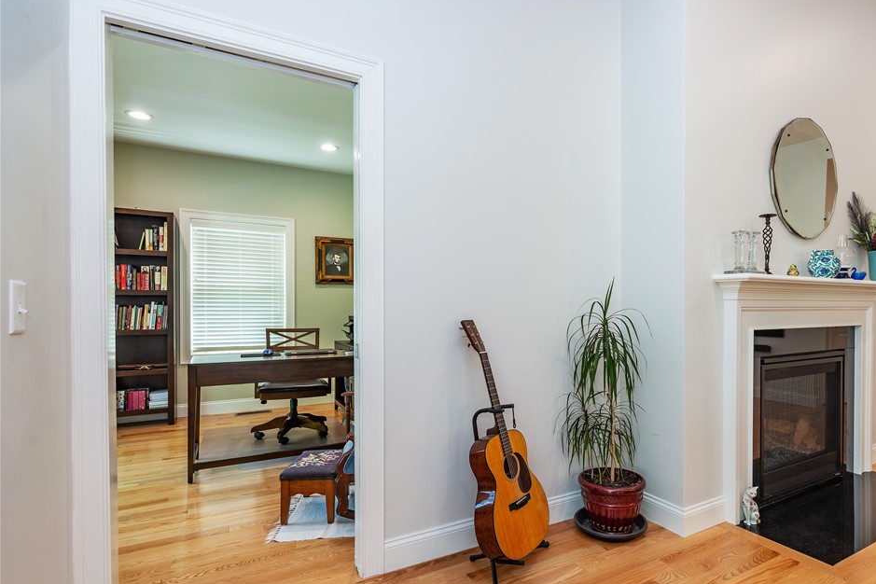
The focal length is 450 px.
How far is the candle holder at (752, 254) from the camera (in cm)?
233.1
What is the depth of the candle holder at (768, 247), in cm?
240.2
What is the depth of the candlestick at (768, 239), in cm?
240.2
